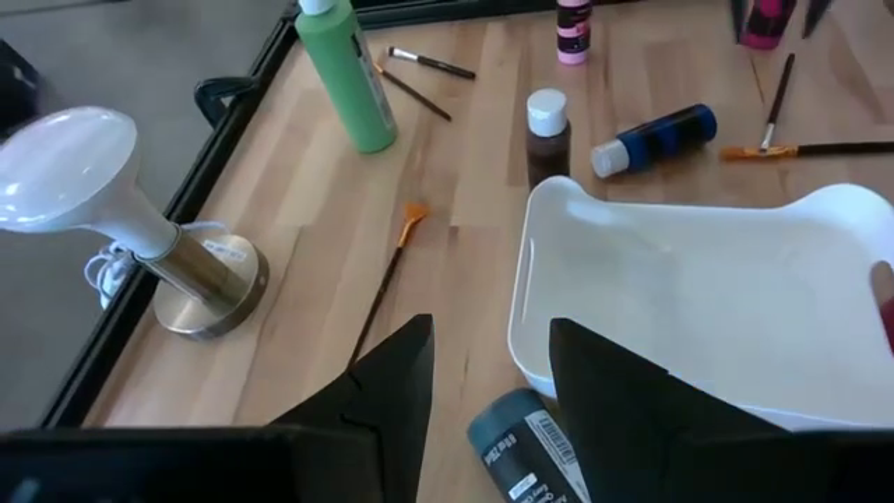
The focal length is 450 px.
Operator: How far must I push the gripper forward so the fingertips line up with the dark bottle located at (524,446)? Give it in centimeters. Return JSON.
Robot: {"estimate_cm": 9.6}
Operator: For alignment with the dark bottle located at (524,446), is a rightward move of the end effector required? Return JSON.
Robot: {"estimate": true}
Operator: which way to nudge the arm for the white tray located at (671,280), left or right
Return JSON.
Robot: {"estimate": "right"}
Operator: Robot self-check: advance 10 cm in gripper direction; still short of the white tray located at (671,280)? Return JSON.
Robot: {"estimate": true}
